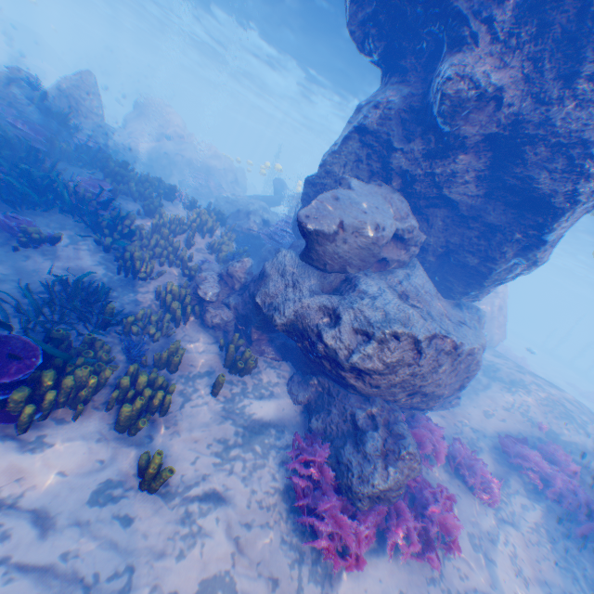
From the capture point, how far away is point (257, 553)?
419cm

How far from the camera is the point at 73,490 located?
3801 millimetres

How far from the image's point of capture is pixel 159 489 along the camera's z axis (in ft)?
14.1

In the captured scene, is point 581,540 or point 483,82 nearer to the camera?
point 483,82

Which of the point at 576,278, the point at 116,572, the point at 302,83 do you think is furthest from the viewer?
the point at 576,278

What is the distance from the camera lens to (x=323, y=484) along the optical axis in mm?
5262

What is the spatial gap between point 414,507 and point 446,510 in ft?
3.89

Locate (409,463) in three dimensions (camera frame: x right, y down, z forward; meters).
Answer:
(2.14, 3.17, 5.64)

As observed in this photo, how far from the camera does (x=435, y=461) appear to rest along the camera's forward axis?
25.6 ft

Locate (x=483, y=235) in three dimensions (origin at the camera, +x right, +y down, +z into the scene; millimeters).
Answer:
(4993, -1656, 7969)

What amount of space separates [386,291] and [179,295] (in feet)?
17.0

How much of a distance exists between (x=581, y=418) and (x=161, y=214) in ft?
57.7

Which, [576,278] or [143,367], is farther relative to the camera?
[576,278]

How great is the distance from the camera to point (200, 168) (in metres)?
22.0

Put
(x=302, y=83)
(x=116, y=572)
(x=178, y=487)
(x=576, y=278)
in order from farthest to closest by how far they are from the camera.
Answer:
1. (x=576, y=278)
2. (x=302, y=83)
3. (x=178, y=487)
4. (x=116, y=572)

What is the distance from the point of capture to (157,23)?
32219 mm

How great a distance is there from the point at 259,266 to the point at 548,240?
908 centimetres

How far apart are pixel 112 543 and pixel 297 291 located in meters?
4.68

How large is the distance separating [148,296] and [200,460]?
4.65m

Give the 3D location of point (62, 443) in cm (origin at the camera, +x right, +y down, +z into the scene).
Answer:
(-334, 208, 423)

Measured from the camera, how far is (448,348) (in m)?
6.21

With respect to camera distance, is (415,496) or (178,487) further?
(415,496)

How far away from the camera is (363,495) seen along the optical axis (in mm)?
5168
